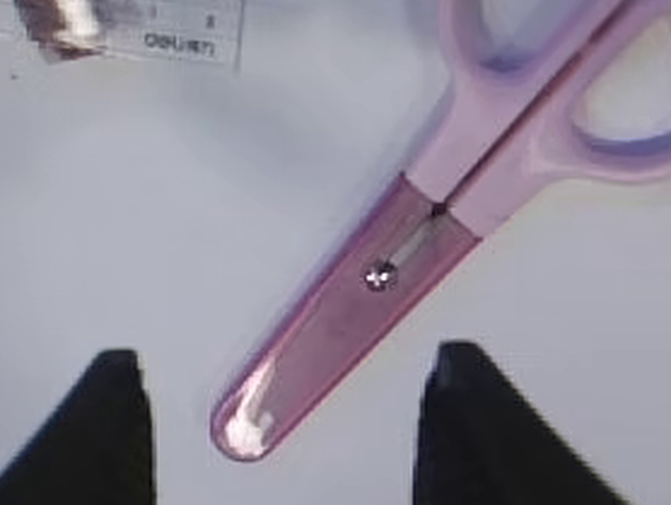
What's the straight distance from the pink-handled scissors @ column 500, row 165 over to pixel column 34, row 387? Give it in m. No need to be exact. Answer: 0.11 metres
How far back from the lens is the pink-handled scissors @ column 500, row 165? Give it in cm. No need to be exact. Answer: 20 centimetres
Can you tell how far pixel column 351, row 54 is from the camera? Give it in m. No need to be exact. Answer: 0.21 metres
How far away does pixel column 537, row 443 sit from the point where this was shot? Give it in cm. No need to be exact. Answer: 10 centimetres
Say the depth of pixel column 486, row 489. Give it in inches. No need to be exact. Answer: 4 inches
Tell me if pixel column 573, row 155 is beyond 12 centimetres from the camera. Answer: Yes
